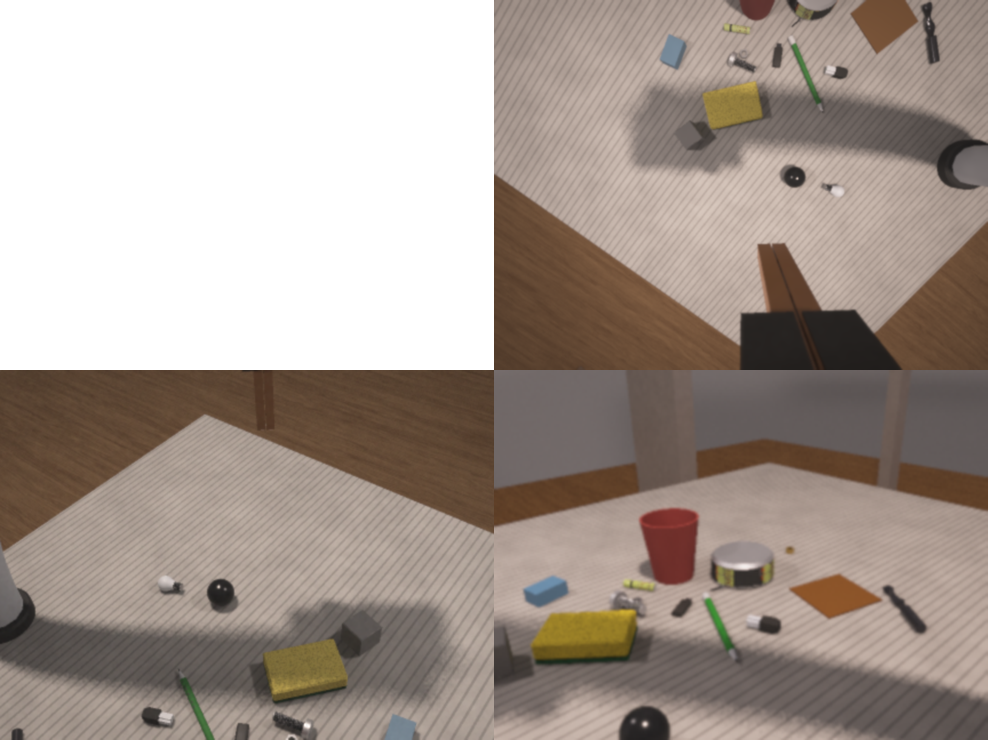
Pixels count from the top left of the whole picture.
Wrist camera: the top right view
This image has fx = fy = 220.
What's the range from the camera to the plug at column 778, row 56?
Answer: Approximately 37.9 cm.
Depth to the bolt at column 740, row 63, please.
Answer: Approximately 37.4 cm.
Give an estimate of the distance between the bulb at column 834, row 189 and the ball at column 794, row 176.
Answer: Approximately 8.5 cm.
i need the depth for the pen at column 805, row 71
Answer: Approximately 38.1 cm.
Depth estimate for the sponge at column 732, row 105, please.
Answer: Approximately 37.5 cm.
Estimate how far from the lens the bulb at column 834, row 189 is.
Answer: Approximately 40.2 cm.
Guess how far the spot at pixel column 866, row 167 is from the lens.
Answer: Approximately 41.4 cm.
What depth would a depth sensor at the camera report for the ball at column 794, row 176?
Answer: Approximately 37.9 cm.
